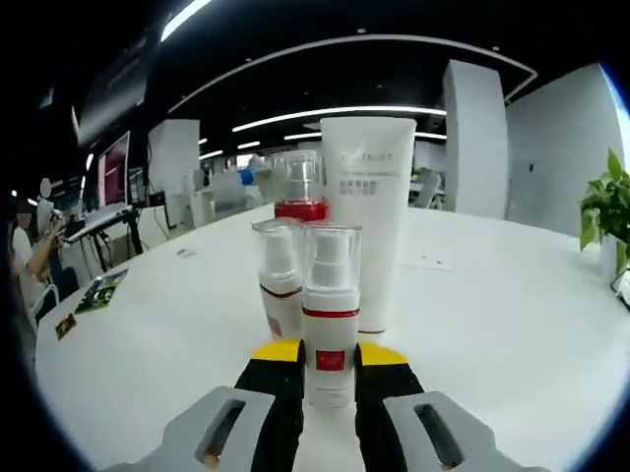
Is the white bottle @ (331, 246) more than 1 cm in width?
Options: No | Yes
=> Yes
